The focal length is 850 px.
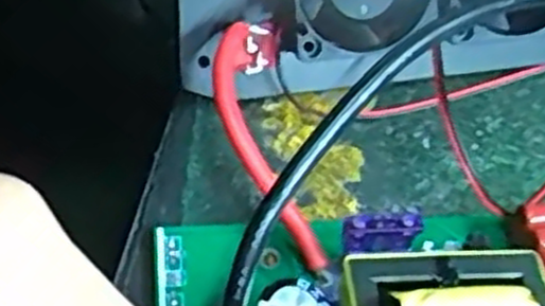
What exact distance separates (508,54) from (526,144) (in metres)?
0.03

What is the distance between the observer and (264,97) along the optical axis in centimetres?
25.6

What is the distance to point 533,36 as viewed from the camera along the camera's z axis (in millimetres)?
251

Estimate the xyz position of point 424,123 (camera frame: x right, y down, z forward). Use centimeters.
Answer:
(4.6, -0.9, 26.2)

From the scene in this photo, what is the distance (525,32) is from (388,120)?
0.05 metres

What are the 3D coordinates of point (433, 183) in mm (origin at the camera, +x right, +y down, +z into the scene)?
(45, 8, 247)

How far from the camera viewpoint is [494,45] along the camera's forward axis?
0.821 feet

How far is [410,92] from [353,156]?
0.03 meters

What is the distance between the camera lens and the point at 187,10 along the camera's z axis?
0.24 metres

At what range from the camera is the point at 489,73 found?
26.6 centimetres

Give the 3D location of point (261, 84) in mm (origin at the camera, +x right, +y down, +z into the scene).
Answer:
(-4, -21, 254)

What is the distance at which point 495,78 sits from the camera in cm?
26.8

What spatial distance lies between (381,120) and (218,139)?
0.160 ft

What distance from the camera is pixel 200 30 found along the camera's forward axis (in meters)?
0.25

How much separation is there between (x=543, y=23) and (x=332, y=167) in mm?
72

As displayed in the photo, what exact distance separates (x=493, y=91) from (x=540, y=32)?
26 millimetres

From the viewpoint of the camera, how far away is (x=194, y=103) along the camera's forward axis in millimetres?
255

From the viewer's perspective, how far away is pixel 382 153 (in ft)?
0.83
